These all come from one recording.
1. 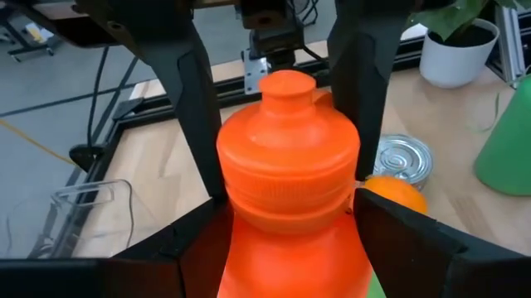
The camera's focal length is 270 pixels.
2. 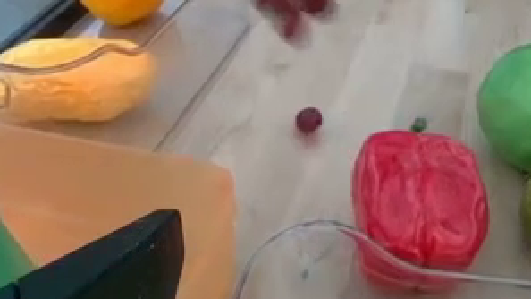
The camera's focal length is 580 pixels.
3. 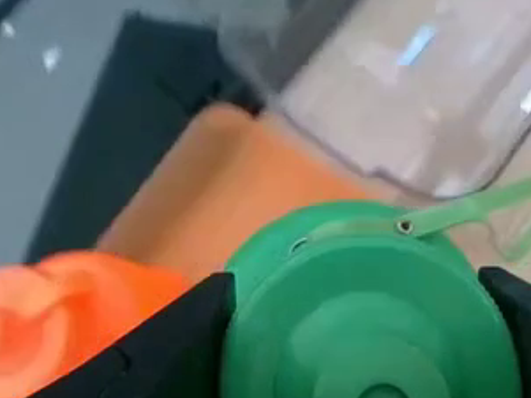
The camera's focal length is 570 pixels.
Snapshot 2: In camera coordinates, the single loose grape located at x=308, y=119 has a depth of 16 in.
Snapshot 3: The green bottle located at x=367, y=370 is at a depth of 3 in.
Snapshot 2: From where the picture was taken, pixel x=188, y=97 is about 17 in away.
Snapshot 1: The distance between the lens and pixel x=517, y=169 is 12 in.
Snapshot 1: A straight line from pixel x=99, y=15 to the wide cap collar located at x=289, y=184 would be 3 in long.
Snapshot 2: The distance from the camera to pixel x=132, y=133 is 16 in.
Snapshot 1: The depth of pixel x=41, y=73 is 119 in.
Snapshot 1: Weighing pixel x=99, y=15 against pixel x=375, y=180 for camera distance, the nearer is pixel x=99, y=15.
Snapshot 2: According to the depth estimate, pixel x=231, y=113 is 17 in from the camera.
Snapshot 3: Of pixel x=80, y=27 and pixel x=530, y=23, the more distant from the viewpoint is pixel x=80, y=27.
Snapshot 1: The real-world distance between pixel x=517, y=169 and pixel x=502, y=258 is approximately 13 in.
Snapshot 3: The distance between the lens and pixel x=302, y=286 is 3 in.
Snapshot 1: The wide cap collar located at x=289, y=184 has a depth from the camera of 3 in.
